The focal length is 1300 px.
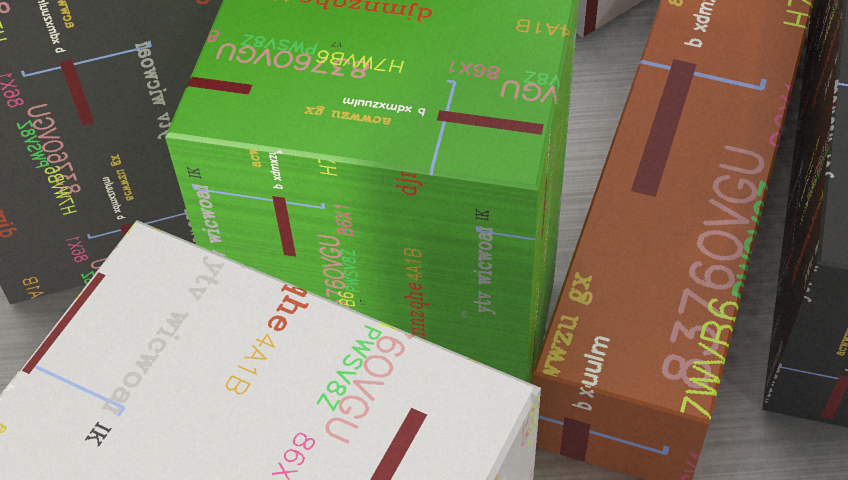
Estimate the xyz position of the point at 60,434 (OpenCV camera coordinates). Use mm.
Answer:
(-49, 26, 176)

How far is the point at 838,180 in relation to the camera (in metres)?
0.32

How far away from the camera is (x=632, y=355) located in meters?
0.33

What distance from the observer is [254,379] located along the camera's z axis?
0.591 ft

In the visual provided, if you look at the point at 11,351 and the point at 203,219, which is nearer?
the point at 203,219

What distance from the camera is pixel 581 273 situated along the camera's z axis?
0.34 m

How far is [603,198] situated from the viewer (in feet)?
1.17

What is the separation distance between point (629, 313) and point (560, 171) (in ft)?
0.13

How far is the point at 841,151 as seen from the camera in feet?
1.06

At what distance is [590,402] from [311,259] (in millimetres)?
84

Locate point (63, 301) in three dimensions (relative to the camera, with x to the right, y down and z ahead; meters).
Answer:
(-0.108, 0.018, 0.391)

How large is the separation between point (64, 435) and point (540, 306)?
174 mm

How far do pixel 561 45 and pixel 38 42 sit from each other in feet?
0.42

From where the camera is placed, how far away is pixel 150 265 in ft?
0.63

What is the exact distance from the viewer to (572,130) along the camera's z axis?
16.71 inches

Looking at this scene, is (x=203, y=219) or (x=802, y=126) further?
(x=802, y=126)

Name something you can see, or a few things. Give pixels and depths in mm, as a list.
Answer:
- box [389,159]: 260 mm

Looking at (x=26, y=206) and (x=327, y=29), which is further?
(x=26, y=206)
